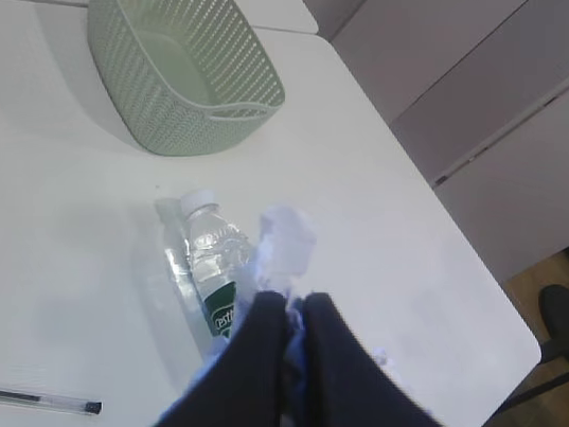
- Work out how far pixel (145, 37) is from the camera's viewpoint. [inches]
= 23.6
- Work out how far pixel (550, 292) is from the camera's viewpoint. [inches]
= 101.9
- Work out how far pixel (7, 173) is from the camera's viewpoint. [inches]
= 16.4
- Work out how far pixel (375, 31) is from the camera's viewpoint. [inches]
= 74.4
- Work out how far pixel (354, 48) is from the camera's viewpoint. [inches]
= 77.5
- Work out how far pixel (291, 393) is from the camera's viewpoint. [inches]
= 4.0
